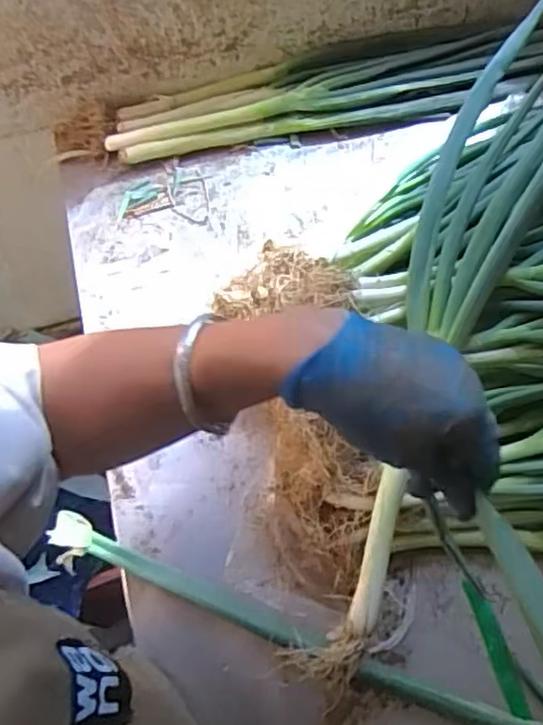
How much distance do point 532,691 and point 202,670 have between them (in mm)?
283

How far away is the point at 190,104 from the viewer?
2.857 ft

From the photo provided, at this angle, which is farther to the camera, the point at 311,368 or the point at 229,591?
the point at 229,591

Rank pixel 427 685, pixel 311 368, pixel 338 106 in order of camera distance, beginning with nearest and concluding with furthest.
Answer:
1. pixel 311 368
2. pixel 427 685
3. pixel 338 106

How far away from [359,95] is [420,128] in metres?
0.096

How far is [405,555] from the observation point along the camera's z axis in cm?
61.8

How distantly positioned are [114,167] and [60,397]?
0.539 metres

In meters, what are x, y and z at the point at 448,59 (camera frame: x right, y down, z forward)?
(0.258, -0.442, 0.878)

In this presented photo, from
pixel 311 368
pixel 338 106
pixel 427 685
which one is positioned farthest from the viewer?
pixel 338 106

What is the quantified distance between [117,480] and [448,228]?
0.416 meters

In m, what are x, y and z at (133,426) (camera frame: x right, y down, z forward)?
(-0.078, 0.035, 0.401)

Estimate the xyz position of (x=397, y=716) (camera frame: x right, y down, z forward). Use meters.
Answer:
(0.111, 0.295, 0.563)

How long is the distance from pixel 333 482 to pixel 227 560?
0.126m

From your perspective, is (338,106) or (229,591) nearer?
(229,591)

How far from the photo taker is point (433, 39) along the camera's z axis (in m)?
0.895

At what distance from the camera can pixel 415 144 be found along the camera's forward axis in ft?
2.821

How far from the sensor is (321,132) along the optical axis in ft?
2.833

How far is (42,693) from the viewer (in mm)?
256

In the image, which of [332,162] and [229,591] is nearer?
[229,591]

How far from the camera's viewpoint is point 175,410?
394 millimetres

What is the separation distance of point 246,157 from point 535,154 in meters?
0.392

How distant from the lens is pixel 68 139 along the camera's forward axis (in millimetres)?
871

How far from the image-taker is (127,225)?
81.5 centimetres
